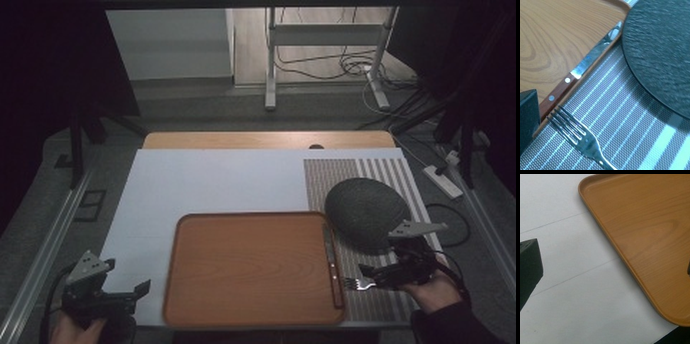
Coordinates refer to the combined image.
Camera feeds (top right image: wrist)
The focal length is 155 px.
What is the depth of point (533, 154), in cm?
16.1
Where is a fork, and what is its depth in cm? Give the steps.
Pixel: (579, 136)
Edges: (576, 149), (592, 133)
Apparent span = √((592 − 576)² + (149 − 133)²) = 23 px
Physical span ≈ 2.3 cm
Distance from the camera = focal length × physical span ÷ apparent span = 155 × 2.3 ÷ 23 = 15.5 cm
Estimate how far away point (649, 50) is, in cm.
18.3
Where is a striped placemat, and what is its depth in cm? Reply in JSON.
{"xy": [635, 117], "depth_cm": 17.0}
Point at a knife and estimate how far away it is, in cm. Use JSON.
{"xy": [583, 71], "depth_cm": 18.8}
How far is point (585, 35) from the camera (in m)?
0.22
